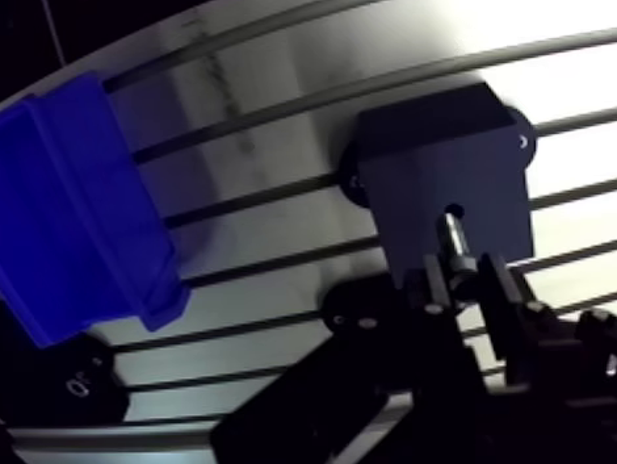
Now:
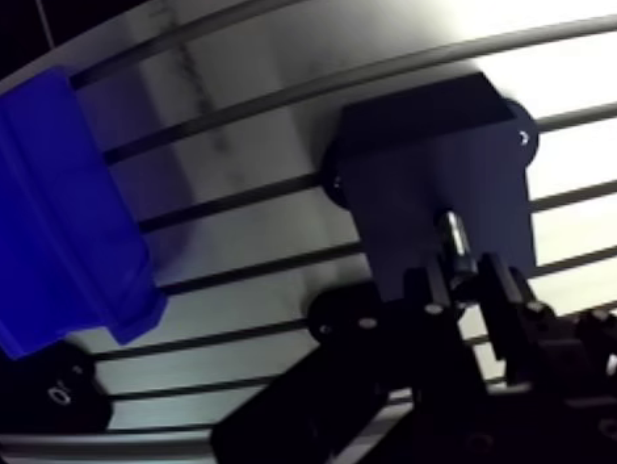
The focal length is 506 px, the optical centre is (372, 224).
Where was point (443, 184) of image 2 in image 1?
[449, 185]
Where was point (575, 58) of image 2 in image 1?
[570, 69]
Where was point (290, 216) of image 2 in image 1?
[308, 213]
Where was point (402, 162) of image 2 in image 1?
[416, 162]
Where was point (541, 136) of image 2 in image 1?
[539, 140]
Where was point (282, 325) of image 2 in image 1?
[297, 316]
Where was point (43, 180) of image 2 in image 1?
[82, 177]
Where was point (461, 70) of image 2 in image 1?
[466, 80]
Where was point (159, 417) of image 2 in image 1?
[175, 408]
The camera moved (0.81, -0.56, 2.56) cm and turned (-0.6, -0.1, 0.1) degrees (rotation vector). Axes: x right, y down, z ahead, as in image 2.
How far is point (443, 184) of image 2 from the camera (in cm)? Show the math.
Match in image 1: (449, 185)
Lens distortion: small
Corrected for the turn = (449, 185) rotated by (0.6, 0.1, -0.1) degrees = (450, 180)
Disparity in x = 450 - 443 = 7 px, too small to triangulate
Depth ≈ 20.2 cm
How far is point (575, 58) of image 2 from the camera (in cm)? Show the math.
Match in image 1: (570, 69)
Lens distortion: too large to triangulate
Depth ≈ 24.0 cm
